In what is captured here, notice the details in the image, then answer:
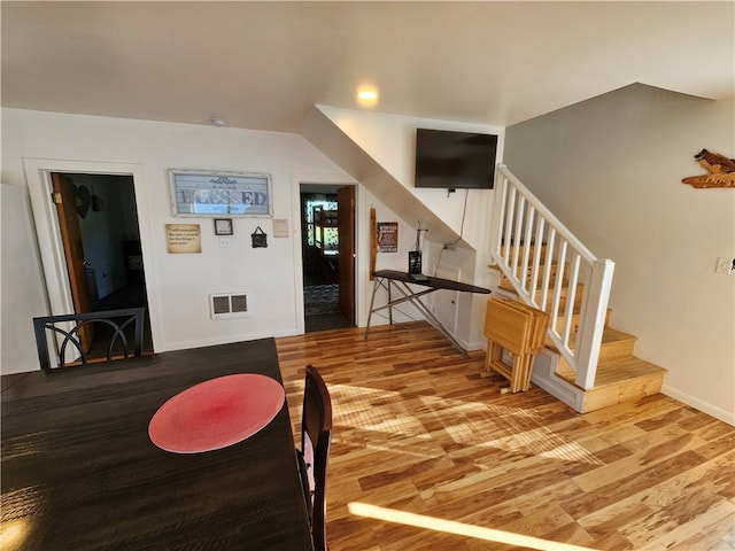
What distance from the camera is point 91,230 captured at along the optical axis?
511cm

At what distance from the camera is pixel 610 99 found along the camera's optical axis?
285 cm

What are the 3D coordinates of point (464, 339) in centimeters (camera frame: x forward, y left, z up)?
(351, -110, -73)

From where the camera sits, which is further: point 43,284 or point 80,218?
point 80,218

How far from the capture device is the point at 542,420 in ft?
7.47

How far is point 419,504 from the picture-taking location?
1624 mm

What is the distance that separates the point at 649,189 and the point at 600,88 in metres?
1.13

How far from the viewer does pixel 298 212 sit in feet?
11.7

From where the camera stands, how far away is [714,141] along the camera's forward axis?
2.24 metres

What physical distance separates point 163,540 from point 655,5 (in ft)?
7.88

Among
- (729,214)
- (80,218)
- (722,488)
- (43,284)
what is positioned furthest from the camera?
(80,218)

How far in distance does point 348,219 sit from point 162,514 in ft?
11.4

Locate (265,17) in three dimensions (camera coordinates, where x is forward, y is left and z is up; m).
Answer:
(1.33, 0.44, 1.11)

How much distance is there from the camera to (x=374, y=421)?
89.0 inches

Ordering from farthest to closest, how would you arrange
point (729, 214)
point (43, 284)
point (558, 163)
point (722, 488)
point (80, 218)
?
point (80, 218), point (558, 163), point (43, 284), point (729, 214), point (722, 488)

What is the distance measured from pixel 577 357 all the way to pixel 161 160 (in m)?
4.08

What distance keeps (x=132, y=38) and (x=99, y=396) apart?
165cm

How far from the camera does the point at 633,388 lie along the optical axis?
249 cm

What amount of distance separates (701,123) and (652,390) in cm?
212

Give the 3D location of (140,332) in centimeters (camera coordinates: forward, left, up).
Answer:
(171, 126, -32)

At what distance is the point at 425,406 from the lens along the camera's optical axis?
2.43m

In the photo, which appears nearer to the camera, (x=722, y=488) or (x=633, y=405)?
(x=722, y=488)

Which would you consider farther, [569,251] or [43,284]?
[569,251]
